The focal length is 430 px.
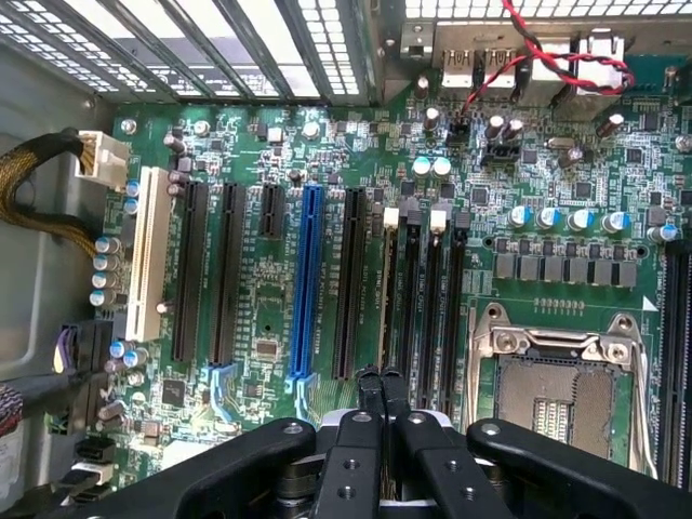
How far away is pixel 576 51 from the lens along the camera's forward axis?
0.554ft

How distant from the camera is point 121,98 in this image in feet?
0.727

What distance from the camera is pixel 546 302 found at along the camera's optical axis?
7.55 inches

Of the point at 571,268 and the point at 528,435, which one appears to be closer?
the point at 528,435

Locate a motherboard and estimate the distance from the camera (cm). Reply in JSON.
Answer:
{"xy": [270, 324], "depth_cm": 21.0}

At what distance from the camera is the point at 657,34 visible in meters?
0.165

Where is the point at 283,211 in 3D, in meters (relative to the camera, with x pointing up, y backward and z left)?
(0.026, -0.211, 0.030)

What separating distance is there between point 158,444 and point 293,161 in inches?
6.28

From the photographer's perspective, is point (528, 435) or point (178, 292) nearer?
point (528, 435)

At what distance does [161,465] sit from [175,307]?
3.25 inches

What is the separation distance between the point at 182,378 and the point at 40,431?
7.2 cm

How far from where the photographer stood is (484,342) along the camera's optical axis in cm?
19.3

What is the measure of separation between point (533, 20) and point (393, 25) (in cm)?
5.4

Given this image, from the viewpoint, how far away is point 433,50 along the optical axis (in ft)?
0.608

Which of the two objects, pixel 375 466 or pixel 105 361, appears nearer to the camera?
pixel 375 466

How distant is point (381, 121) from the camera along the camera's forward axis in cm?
20.7

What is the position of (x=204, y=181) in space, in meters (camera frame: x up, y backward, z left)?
(0.043, -0.218, 0.072)

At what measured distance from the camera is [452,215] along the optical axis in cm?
19.9
